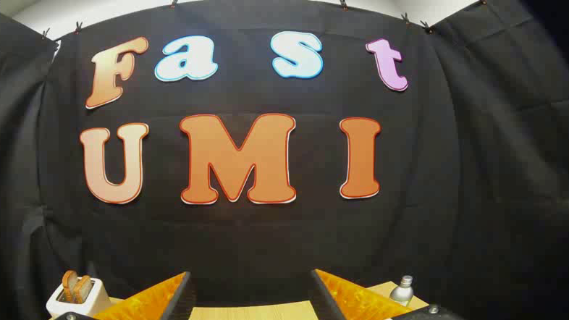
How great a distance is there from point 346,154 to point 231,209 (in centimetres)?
42.3

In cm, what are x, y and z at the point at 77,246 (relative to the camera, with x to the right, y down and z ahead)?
(-81.8, 38.9, 61.7)

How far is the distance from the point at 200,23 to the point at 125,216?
86.9 centimetres

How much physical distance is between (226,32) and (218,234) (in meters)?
0.815

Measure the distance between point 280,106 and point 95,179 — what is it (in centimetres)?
71.0

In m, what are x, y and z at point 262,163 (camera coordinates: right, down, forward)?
(-0.067, 0.011, 0.723)

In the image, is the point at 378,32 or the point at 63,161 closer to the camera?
the point at 63,161

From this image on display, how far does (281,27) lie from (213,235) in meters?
0.891

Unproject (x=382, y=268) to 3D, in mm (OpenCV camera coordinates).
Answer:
(403, 472, 782)

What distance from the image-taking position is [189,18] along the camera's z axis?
725 millimetres

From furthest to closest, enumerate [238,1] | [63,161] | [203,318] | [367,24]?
1. [367,24]
2. [238,1]
3. [63,161]
4. [203,318]

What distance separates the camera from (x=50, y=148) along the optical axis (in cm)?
58.9

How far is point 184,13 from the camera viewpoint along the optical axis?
0.723 metres

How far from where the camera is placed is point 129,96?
673 mm

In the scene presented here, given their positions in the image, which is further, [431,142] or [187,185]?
[431,142]

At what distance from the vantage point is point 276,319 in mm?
530

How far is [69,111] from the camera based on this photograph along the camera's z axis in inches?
24.64

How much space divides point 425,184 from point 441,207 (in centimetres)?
15.8

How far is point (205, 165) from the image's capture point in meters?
0.697

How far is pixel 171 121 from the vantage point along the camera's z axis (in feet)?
2.263

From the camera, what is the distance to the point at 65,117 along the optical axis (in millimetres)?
618

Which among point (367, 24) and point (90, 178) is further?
point (367, 24)

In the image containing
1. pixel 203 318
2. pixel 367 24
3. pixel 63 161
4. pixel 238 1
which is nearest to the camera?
pixel 203 318
